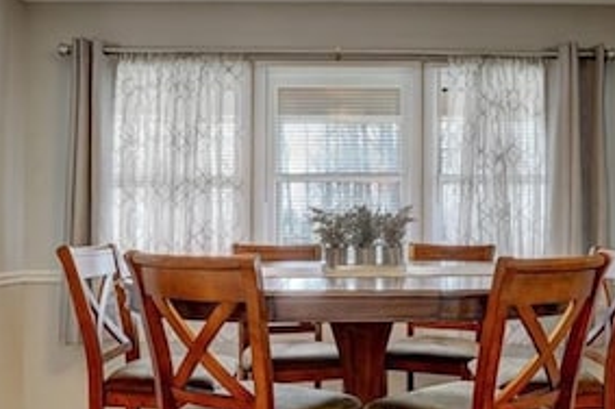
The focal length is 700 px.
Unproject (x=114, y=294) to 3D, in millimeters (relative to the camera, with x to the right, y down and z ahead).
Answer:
(-753, 359, 2802)

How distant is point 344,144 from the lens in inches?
148

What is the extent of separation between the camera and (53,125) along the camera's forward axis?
3.83m

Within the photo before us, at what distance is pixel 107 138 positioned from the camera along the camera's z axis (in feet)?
12.2

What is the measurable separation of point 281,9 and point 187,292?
2.42m

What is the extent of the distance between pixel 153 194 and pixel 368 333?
1837 millimetres

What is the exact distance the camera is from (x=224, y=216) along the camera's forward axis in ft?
12.1

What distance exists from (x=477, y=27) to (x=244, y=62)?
1.24 m

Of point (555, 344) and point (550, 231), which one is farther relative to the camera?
point (550, 231)

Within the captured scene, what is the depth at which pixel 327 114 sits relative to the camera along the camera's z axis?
12.4ft

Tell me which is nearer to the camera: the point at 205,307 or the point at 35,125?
the point at 205,307

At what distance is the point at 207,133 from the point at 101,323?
1.40 m

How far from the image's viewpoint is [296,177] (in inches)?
148

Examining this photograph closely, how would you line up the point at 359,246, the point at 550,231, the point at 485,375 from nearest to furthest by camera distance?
the point at 485,375 < the point at 359,246 < the point at 550,231

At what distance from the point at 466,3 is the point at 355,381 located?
228 cm

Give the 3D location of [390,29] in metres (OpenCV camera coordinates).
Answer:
(0.44, -0.92, 3.73)

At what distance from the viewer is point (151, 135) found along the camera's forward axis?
12.2 feet

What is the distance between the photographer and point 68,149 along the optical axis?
12.1ft

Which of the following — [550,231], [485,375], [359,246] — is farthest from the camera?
[550,231]

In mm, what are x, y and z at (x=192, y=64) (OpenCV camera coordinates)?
(-584, -718, 3733)

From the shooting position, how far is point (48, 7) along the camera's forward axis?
3869mm

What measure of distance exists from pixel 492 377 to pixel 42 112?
9.89 feet

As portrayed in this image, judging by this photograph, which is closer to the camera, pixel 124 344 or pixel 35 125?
pixel 124 344
